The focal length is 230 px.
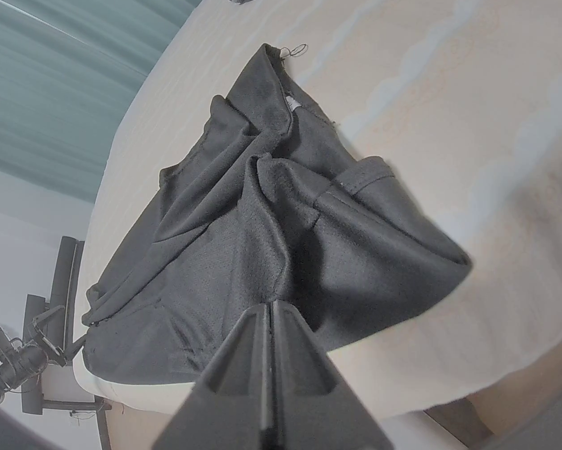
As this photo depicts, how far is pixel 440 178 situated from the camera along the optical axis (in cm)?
8.7

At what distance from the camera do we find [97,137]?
1525 millimetres

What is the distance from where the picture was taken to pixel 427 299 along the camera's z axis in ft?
0.266

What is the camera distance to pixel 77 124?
1.346 meters

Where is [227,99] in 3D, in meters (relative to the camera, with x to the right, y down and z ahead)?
(-0.052, -0.122, 0.202)

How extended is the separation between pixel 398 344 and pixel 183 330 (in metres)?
0.146

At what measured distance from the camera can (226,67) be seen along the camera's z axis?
261mm

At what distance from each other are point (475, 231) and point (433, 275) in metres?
0.024

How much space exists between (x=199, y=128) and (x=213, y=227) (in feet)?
0.495

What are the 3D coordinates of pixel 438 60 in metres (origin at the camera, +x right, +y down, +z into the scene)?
(0.086, -0.083, 0.091)

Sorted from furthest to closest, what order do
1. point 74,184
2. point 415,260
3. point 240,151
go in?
point 74,184
point 240,151
point 415,260

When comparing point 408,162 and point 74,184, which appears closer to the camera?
point 408,162

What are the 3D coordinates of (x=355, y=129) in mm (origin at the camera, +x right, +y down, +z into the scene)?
(43, -53, 121)

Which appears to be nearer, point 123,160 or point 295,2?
point 295,2

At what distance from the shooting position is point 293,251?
0.394 feet

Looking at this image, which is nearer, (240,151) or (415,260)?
(415,260)

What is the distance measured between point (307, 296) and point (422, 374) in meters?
0.062

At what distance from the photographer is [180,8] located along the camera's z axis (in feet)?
3.162

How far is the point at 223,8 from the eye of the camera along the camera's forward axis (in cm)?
39.3

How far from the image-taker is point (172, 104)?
38.5cm

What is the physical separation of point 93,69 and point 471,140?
1962 mm

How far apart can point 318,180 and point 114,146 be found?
126.9cm

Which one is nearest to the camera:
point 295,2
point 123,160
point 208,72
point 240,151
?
point 240,151
